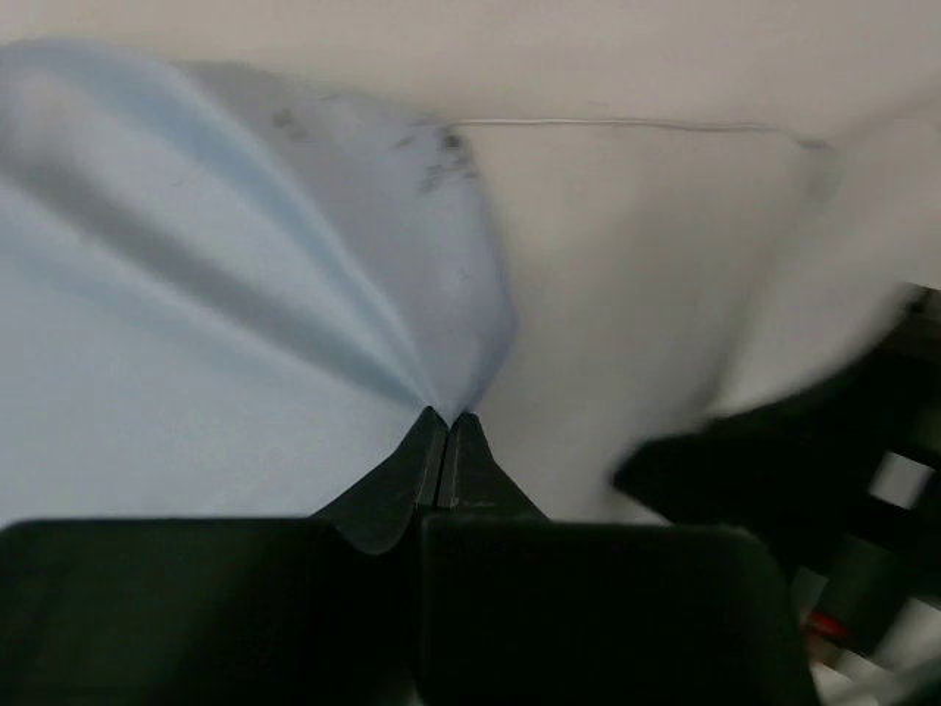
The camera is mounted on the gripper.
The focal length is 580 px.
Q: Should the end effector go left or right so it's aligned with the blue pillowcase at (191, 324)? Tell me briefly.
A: For the blue pillowcase at (191, 324), it's left.
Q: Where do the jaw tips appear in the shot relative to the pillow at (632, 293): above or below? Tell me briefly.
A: The jaw tips appear below the pillow at (632, 293) in the shot.
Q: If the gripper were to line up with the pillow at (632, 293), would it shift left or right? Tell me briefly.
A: The pillow at (632, 293)? right.
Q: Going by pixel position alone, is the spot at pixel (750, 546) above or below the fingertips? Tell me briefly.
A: In the image, the spot at pixel (750, 546) is below the fingertips.
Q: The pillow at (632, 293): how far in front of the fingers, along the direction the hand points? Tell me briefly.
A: Close to 12.0 cm.
